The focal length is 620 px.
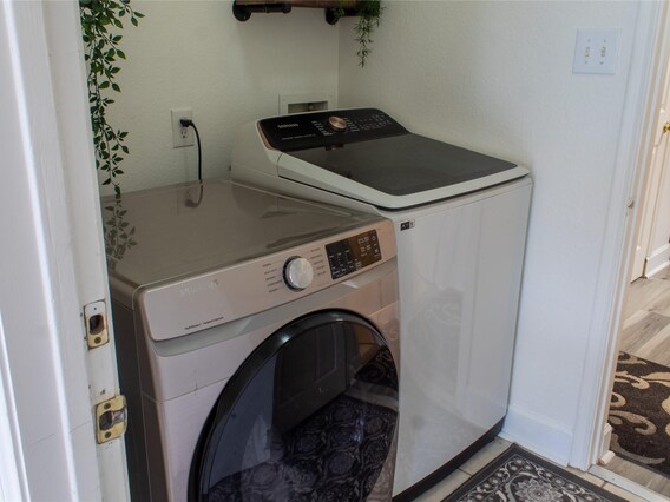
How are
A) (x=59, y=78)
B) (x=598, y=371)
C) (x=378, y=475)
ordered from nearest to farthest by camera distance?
(x=59, y=78) < (x=378, y=475) < (x=598, y=371)

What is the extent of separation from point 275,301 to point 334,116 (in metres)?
0.91

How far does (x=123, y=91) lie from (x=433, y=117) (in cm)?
93

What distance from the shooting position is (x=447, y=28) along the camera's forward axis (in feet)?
5.98

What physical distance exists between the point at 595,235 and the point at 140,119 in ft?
4.11

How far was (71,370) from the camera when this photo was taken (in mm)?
581

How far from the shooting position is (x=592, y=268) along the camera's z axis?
1694 millimetres

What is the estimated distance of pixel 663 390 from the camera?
2298mm

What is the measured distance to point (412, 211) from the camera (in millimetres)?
1394

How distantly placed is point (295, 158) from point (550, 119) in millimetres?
704

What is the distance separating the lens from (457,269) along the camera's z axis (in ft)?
5.10

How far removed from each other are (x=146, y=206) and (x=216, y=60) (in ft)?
1.87

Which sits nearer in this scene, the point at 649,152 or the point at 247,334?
the point at 247,334

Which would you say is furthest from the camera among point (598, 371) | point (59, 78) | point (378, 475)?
point (598, 371)

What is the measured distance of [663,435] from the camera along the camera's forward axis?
2.03 meters

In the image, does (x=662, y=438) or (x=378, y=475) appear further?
(x=662, y=438)

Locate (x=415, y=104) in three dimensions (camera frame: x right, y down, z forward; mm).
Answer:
(257, -468, 1967)

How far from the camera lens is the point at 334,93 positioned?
216 cm

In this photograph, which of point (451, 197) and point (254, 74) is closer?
point (451, 197)

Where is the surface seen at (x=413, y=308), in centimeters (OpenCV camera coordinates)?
(19, 14, 147)

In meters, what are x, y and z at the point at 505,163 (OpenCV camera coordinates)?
(0.47, -0.24, 1.72)

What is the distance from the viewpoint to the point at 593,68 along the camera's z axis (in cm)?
157

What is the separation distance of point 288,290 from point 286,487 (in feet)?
1.23
